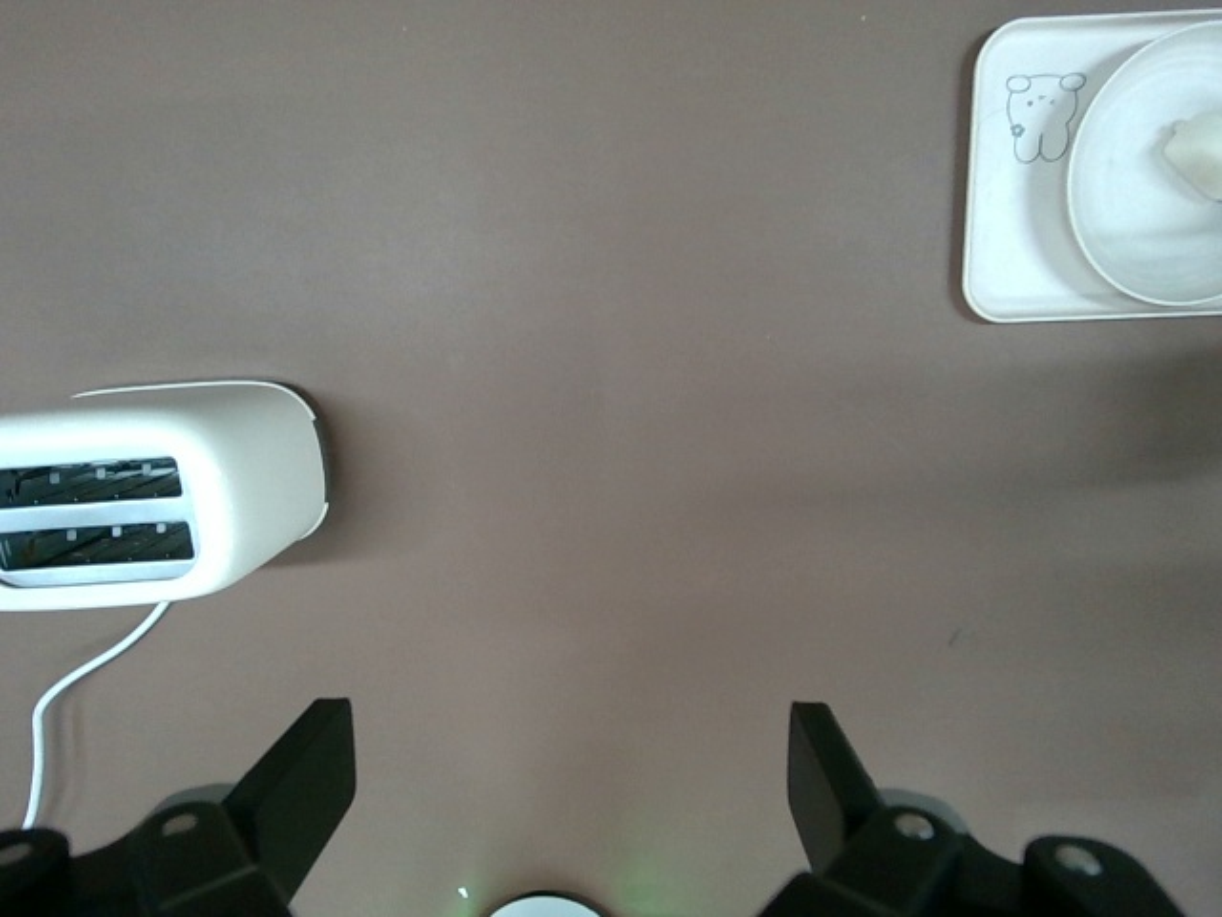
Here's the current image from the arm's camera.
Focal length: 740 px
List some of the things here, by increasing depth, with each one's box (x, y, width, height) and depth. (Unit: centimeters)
- white round object: [1067, 21, 155, 287], 57.9 cm
- white rectangular tray: [962, 10, 260, 313], 58.4 cm

